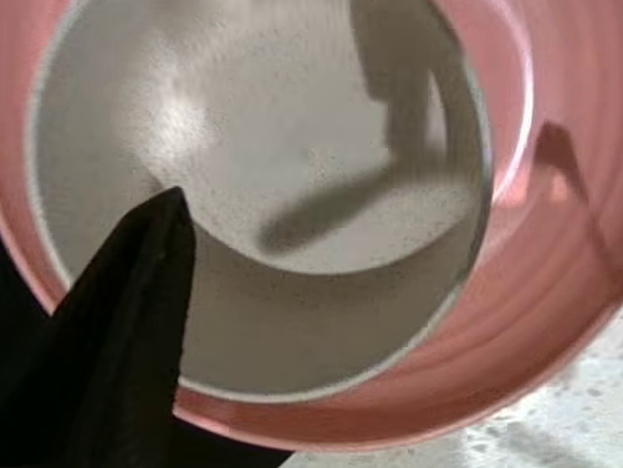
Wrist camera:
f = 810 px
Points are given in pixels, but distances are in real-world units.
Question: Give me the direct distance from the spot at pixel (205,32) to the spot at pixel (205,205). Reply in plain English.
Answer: Around 5.0 cm, point to point.

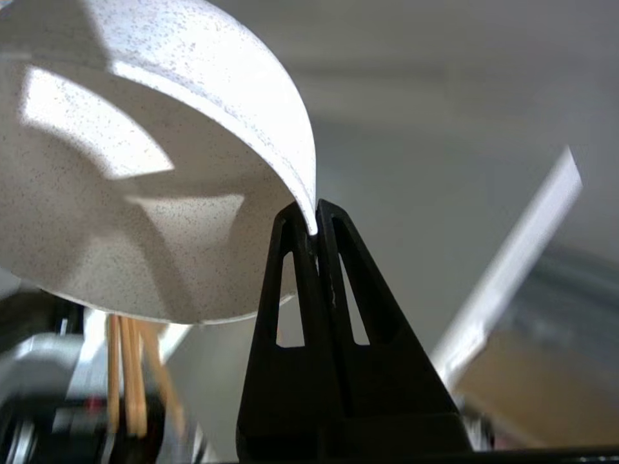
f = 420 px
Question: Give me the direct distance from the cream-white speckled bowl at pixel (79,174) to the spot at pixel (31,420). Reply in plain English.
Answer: Around 68.6 cm, point to point.

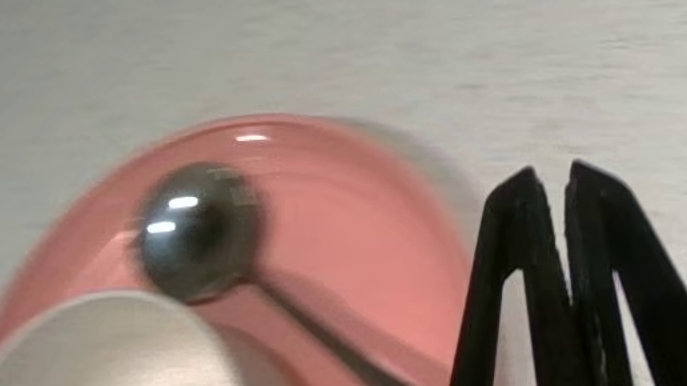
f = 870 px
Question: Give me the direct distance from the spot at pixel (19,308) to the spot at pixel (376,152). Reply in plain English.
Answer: Around 15.1 cm, point to point.

